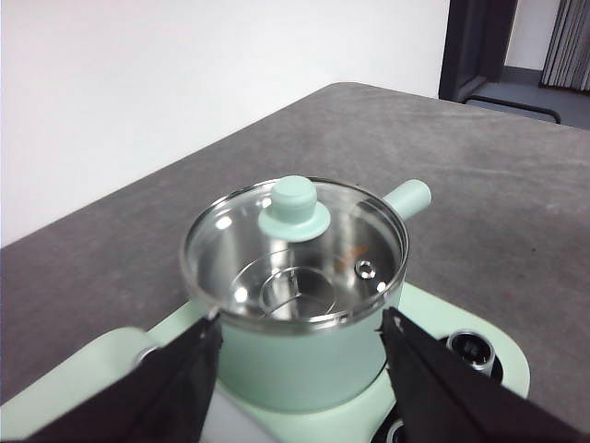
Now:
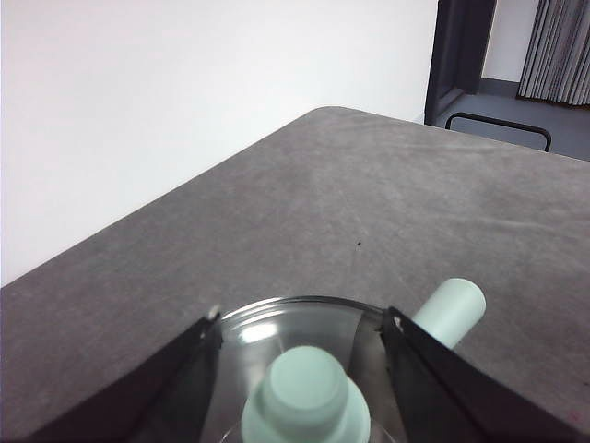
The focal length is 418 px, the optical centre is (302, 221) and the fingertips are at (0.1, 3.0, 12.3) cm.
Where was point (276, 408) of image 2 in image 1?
[277, 200]
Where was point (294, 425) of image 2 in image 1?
[285, 205]
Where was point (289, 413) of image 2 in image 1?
[283, 198]
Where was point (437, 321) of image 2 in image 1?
[394, 201]
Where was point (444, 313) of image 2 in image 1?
[400, 198]
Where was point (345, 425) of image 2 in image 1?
[314, 217]
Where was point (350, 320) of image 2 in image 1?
[331, 193]
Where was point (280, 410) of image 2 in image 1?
[278, 198]
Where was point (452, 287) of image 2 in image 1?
[409, 185]
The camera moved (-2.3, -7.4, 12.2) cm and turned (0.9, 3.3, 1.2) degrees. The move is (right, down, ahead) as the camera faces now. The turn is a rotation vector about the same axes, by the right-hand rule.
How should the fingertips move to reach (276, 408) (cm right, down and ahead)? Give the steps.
In image 1: (277, 200)
Lens distortion: small
With the camera's turn undone = (277, 200) rotated by (-0.9, -3.3, -1.2) degrees = (252, 207)
Shift in y = 207 - 408 = -201 px
Pixels from centre = 207 - 221 = -14 px
Depth = (focal length * move down - pixels from centre * move ahead) / shift = (418 * (-7.4) - (-14) * 12.2) / (-201) = (-3093.2 - (-170.8)) / (-201) = -2922.4 / (-201) = 14.5 cm
Right of the camera = (x - centre x) * depth / focal length = (276 - 302) * 14.5 / 418 = -0.9 cm
Down from the camera = (y - centre y) * depth / focal length = (408 - 221) * 14.5 / 418 = 6.5 cm
Offset = (right, down, depth) - fingertips = (-0.9, 6.5, 14.5) - (0.1, 3.0, 12.3) = (-1.0, 3.5, 2.2) cm
Would closing now pinch that exact spot? no
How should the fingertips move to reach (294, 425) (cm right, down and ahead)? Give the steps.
In image 1: (285, 205)
Lens distortion: small
With the camera's turn undone = (285, 205) rotated by (-0.9, -3.3, -1.2) degrees = (261, 212)
Shift in y = 212 - 425 = -213 px
Pixels from centre = 212 - 221 = -9 px
Depth = (focal length * move down - pixels from centre * move ahead) / shift = (418 * (-7.4) - (-9) * 12.2) / (-213) = (-3093.2 - (-109.8)) / (-213) = -2983.4 / (-213) = 14.0 cm
Right of the camera = (x - centre x) * depth / focal length = (294 - 302) * 14.0 / 418 = -0.3 cm
Down from the camera = (y - centre y) * depth / focal length = (425 - 221) * 14.0 / 418 = 6.8 cm
Offset = (right, down, depth) - fingertips = (-0.3, 6.8, 14.0) - (0.1, 3.0, 12.3) = (-0.4, 3.8, 1.7) cm
Would closing now pinch that exact spot? no
